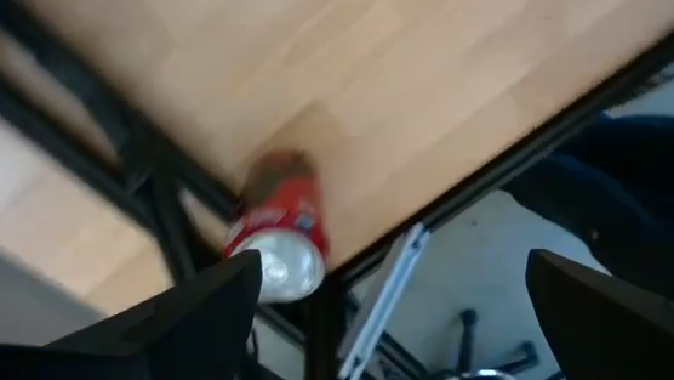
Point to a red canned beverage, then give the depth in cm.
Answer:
[279, 228], 23.3 cm

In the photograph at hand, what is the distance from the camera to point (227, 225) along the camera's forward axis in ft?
1.148

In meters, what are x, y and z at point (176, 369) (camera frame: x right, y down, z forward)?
(-0.027, 0.031, 0.067)

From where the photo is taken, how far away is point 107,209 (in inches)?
13.82

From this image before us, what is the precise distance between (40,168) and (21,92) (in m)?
0.062

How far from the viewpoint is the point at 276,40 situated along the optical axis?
11.76 inches

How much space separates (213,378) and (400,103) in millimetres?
280

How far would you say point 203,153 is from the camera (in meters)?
0.336

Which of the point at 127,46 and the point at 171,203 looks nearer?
the point at 171,203

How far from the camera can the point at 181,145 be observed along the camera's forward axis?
0.332 meters

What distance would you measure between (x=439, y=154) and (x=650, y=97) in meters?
0.185

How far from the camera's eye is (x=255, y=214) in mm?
245

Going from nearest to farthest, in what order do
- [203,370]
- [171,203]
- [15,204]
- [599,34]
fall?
[203,370] → [171,203] → [599,34] → [15,204]

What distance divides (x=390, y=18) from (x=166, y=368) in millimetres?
288

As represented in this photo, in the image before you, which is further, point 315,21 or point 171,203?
point 315,21

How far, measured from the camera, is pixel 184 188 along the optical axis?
1.087 ft

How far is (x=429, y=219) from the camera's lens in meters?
0.375

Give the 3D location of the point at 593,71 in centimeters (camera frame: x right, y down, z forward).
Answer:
(21.7, -10.1, 32.2)
